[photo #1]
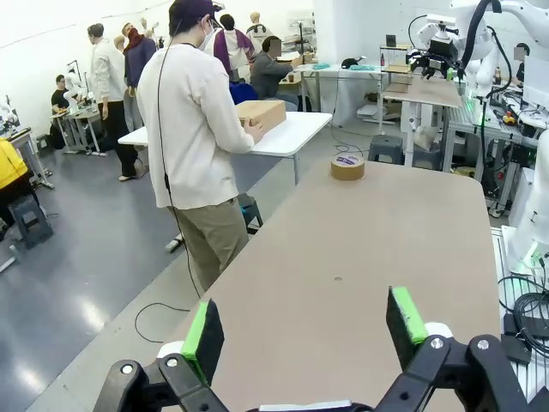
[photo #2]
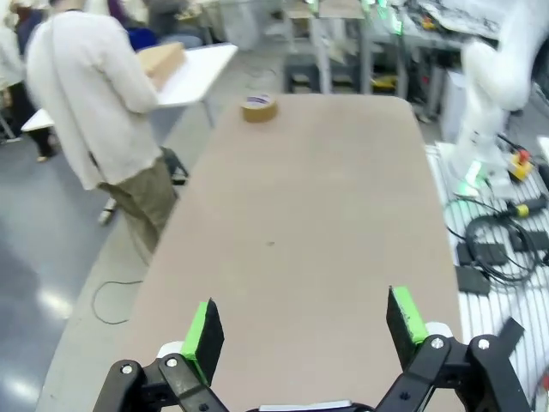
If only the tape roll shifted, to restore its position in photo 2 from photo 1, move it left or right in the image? left
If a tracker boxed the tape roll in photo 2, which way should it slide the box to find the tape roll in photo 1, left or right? right
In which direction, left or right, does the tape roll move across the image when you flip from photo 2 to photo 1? right
